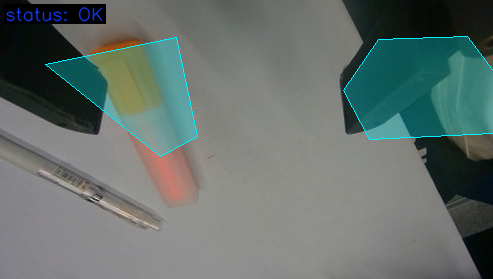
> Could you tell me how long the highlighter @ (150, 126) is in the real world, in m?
Maybe 0.114 m.
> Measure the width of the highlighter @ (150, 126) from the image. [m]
Looks like 0.027 m.
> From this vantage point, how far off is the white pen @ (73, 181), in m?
That's 0.180 m.
